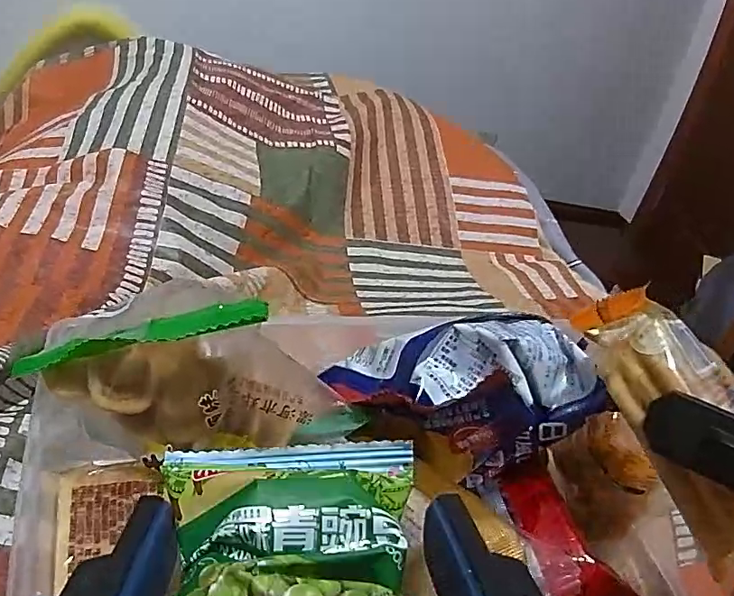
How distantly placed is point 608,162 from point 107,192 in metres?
2.162

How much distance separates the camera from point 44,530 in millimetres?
121

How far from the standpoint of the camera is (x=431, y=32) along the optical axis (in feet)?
4.991

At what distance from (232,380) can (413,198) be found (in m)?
0.483

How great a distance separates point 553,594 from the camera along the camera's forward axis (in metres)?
0.152

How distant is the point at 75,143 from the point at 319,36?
3.792 ft

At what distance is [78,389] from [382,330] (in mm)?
117

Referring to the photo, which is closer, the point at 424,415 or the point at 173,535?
the point at 173,535

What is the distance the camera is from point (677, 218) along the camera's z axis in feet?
6.556

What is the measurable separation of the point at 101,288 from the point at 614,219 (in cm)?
236.2

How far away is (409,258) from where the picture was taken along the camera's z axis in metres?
0.554

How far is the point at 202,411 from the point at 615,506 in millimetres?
163

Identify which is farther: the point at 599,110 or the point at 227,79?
the point at 599,110

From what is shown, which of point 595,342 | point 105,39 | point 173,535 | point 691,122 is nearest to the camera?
point 173,535

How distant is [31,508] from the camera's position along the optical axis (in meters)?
0.114

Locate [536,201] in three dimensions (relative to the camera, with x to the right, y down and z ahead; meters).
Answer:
(0.228, -0.132, 0.715)

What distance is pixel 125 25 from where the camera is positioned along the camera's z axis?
1192 mm

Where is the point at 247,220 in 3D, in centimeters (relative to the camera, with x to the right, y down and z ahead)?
(-10.2, -6.9, 47.4)

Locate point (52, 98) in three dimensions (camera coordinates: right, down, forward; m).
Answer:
(-0.350, -0.242, 0.536)

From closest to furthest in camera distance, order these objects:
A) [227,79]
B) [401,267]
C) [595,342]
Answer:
[595,342]
[401,267]
[227,79]

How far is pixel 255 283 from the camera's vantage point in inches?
15.63

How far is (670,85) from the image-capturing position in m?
1.936

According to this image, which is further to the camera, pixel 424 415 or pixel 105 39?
pixel 105 39
